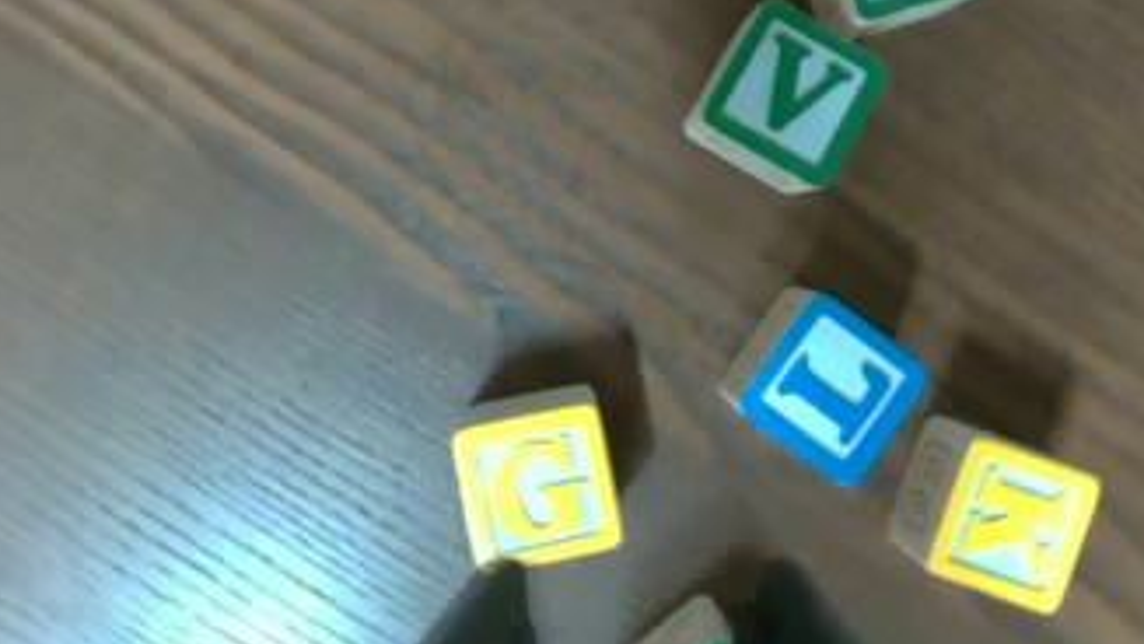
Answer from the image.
Any idea how wide the blue block at 837,390 is (centimetres)? Digits only.
=> 3.1
Find the real distance, not the image one, between the blue block at 837,390 and the yellow block at 1023,498. In centimetres, please. Digits only.
=> 4.6
is the yellow cube at 533,467 thinner than 1.3cm across
Return a boolean.
=> False
How much jaw opening does the yellow block at 1023,498 require (centimetres)? Digits only.
=> 2.9
What distance is the yellow cube at 533,467 from the camera at (centimetres)? Digits only.
=> 23.0
